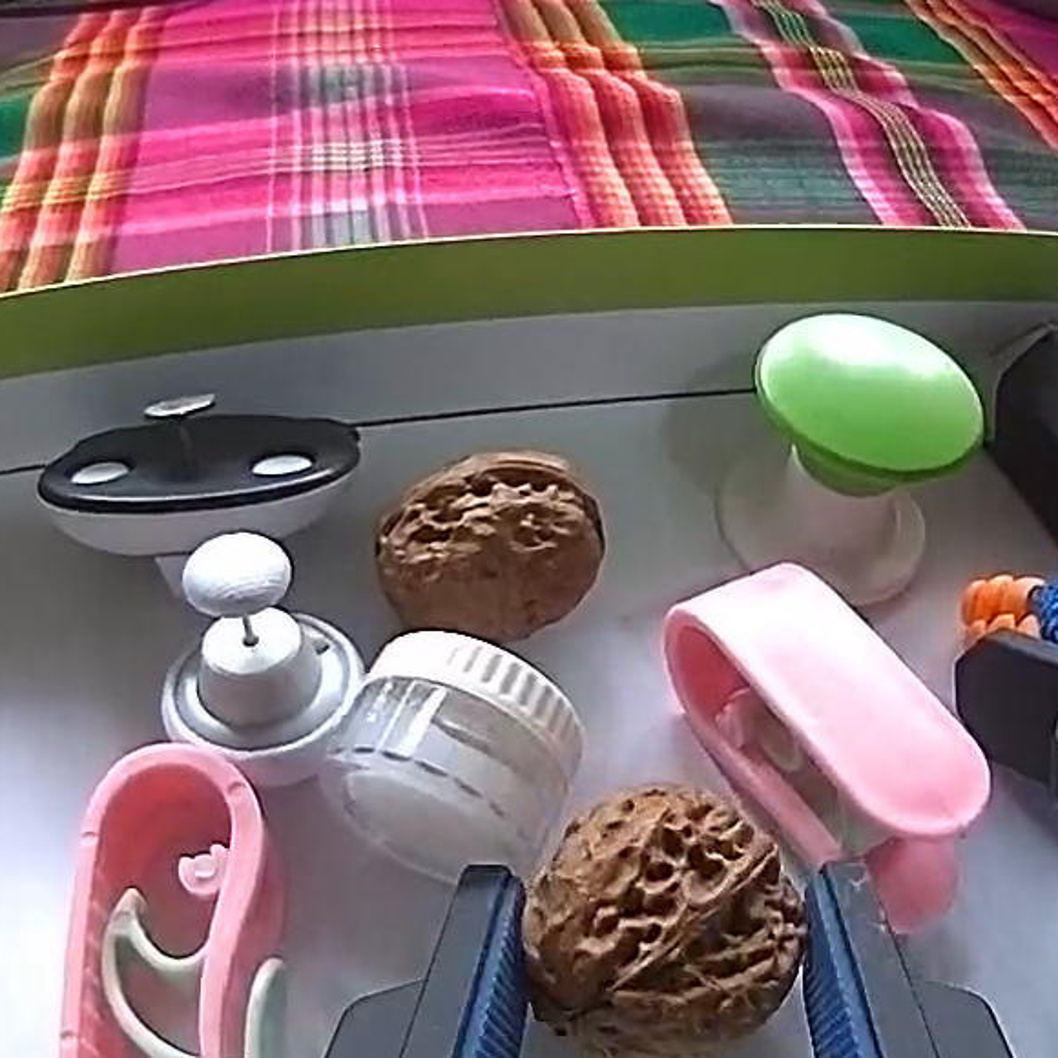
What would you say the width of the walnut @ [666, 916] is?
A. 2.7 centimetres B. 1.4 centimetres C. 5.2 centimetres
A. 2.7 centimetres
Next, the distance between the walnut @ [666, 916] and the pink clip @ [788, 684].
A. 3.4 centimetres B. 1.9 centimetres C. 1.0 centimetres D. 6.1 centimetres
A. 3.4 centimetres
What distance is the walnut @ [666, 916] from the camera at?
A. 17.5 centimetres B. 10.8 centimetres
B. 10.8 centimetres
